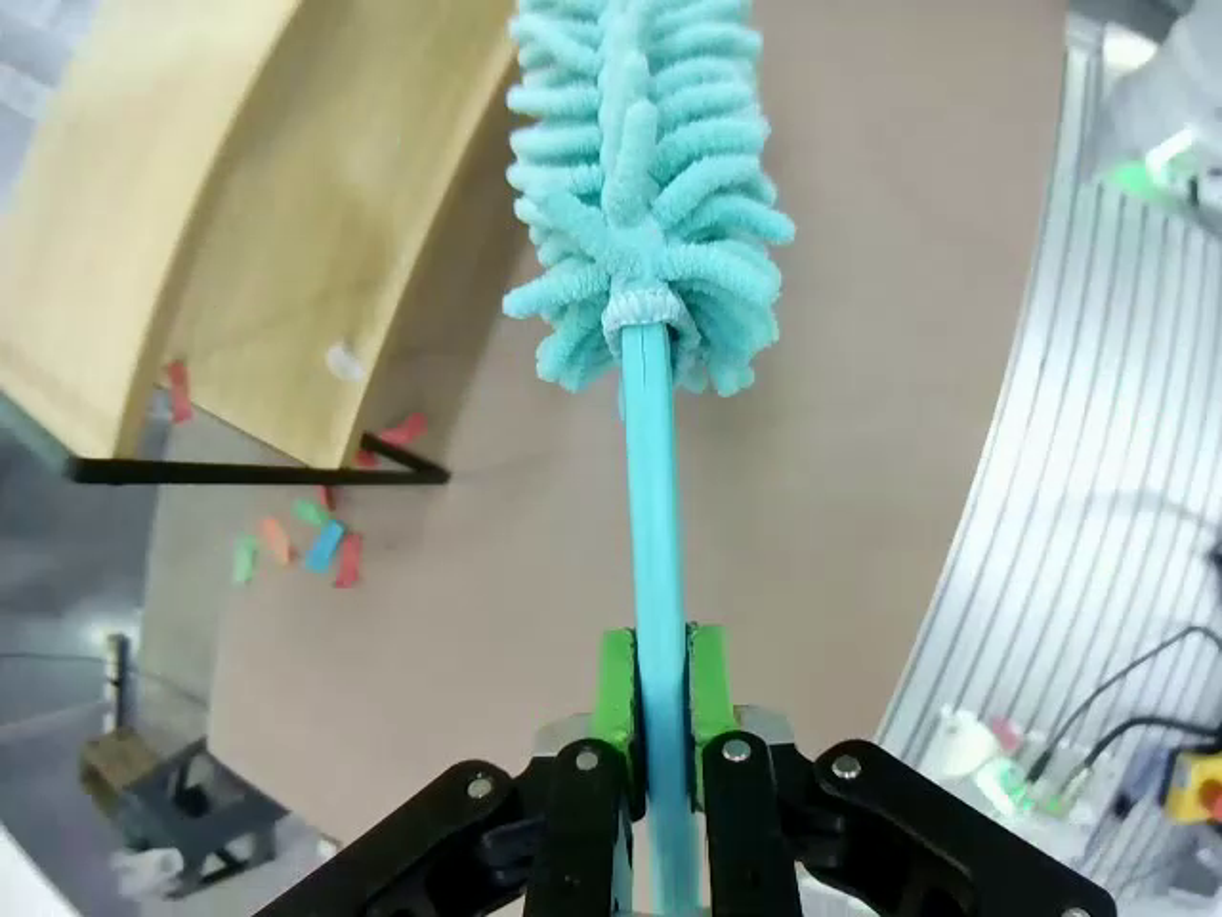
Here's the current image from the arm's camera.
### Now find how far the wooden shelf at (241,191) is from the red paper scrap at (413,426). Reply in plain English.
Estimated: 24.3 cm.

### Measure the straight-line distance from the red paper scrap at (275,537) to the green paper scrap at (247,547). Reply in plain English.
Somewhere around 4.0 cm.

